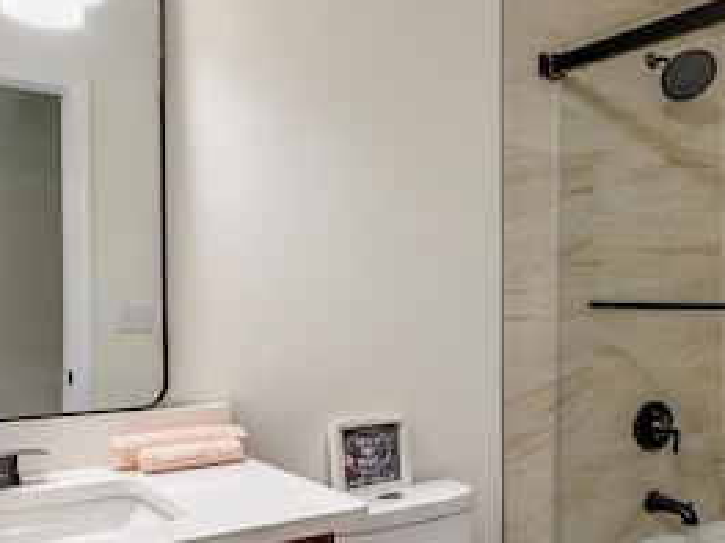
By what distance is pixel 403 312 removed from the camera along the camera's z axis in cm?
200

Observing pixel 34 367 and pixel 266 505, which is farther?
pixel 34 367

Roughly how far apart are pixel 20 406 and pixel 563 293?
1.41 metres

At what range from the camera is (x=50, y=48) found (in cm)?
162

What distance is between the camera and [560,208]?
2.28 m

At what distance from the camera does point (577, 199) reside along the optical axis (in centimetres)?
230

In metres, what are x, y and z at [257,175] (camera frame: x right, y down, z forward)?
(-0.22, -0.21, 1.81)

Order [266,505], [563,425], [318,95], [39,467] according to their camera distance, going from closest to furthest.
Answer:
[266,505]
[39,467]
[318,95]
[563,425]

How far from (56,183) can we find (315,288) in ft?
1.87

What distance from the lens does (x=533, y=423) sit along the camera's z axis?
2218 mm

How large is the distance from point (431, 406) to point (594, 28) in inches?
48.1

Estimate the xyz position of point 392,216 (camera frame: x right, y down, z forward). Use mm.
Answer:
(83, -133, 1993)

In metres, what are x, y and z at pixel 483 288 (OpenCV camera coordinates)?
(0.33, 0.04, 2.14)

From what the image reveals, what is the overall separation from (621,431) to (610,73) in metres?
1.05

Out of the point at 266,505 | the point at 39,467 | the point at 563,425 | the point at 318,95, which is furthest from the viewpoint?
the point at 563,425

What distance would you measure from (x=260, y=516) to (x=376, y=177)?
0.99 metres

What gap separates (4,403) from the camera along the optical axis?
1.54 m

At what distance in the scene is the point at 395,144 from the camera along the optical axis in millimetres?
1999

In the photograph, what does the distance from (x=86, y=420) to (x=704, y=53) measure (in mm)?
1890

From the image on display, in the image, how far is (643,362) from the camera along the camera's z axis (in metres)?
2.41

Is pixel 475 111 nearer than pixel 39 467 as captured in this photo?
No

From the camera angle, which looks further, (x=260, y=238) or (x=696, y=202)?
(x=696, y=202)

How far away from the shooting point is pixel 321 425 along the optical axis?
187cm
